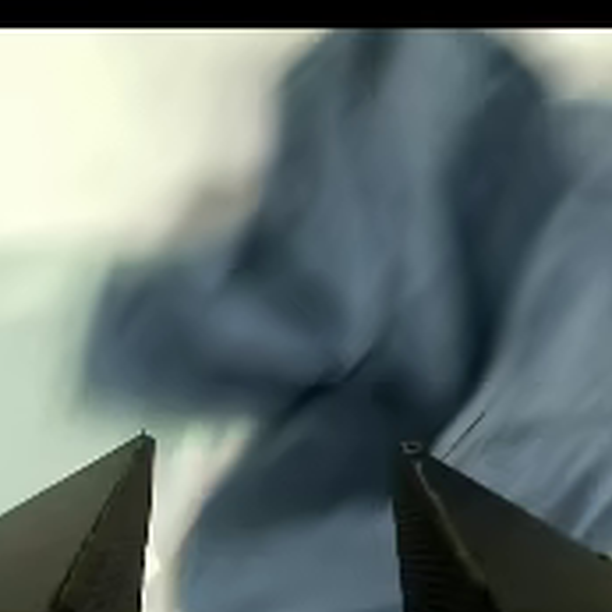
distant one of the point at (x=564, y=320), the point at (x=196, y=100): The point at (x=564, y=320).
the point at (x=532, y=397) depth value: 410 millimeters.
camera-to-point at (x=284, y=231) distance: 308 millimeters.
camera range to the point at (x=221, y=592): 338 millimeters.
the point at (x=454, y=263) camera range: 358 millimeters.
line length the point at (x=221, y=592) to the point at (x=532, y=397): 176 millimeters.
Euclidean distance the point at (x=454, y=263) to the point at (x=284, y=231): 86 millimeters.
